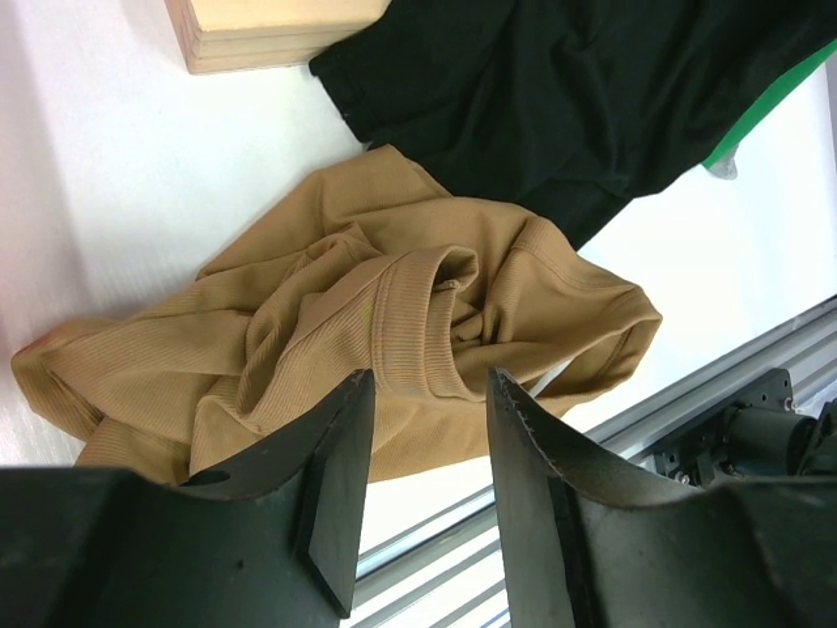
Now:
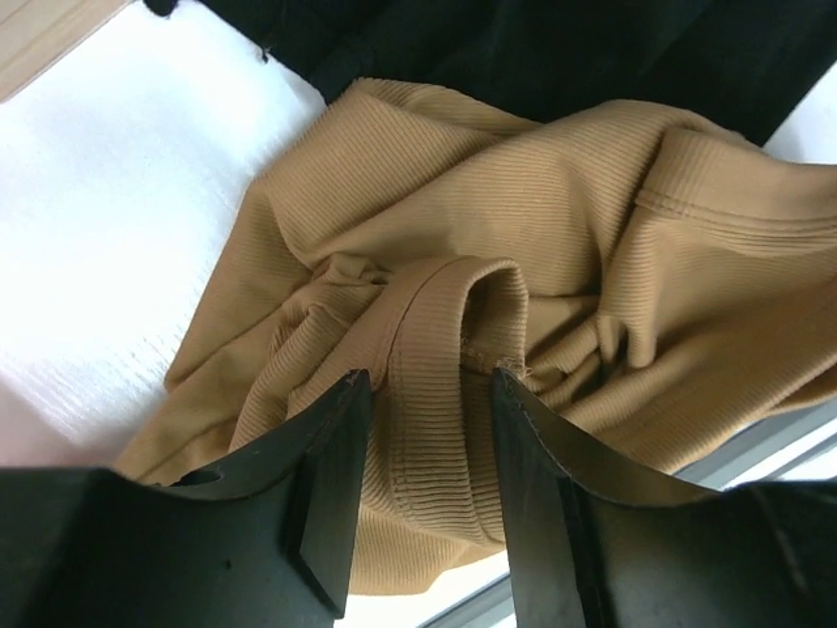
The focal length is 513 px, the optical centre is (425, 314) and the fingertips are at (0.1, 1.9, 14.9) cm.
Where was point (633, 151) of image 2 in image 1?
[513, 222]
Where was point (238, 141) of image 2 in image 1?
[311, 150]
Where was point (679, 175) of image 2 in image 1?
[537, 235]
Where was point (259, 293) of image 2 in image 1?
[291, 236]
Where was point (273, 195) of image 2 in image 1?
[328, 180]
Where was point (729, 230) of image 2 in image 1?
[554, 272]
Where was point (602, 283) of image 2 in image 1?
[488, 292]
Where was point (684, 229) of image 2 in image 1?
[535, 264]
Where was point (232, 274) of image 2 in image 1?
[281, 216]
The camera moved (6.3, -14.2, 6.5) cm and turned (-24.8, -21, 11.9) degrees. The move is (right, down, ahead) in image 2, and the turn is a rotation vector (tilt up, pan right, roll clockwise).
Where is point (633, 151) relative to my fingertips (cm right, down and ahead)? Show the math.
In image 1: (513, 222)
Lens distortion: small
With the camera's turn undone = (513, 222) rotated by (24.8, 21, -11.9) degrees = (720, -136)
Disparity in y = -136 - 151 = -287 px
Pixels from centre = -136 - 314 = -450 px
Depth = (focal length * move down - pixels from centre * move ahead) / disparity = (513 * (-14.2) - (-450) * 6.5) / (-287) = (-7284.6 - (-2925)) / (-287) = -4359.6 / (-287) = 15.2 cm
Right of the camera = (x - centre x) * depth / focal length = (633 - 425) * 15.2 / 513 = 6.2 cm
Down from the camera = (y - centre y) * depth / focal length = (151 - 314) * 15.2 / 513 = -4.8 cm
Offset = (right, down, depth) - fingertips = (6.2, -4.8, 15.2) - (0.1, 1.9, 14.9) = (6.1, -6.7, 0.3) cm
Between the fingers? no
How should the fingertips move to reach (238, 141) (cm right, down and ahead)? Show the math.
In image 1: (311, 150)
Lens distortion: small
With the camera's turn undone = (311, 150) rotated by (24.8, 21, -11.9) degrees = (432, -129)
Disparity in y = -129 - 141 = -270 px
Pixels from centre = -129 - 314 = -443 px
Depth = (focal length * move down - pixels from centre * move ahead) / disparity = (513 * (-14.2) - (-443) * 6.5) / (-270) = (-7284.6 - (-2879.5)) / (-270) = -4405.1 / (-270) = 16.3 cm
Right of the camera = (x - centre x) * depth / focal length = (238 - 425) * 16.3 / 513 = -5.9 cm
Down from the camera = (y - centre y) * depth / focal length = (141 - 314) * 16.3 / 513 = -5.5 cm
Offset = (right, down, depth) - fingertips = (-5.9, -5.5, 16.3) - (0.1, 1.9, 14.9) = (-6.0, -7.4, 1.4) cm
Between the fingers? no
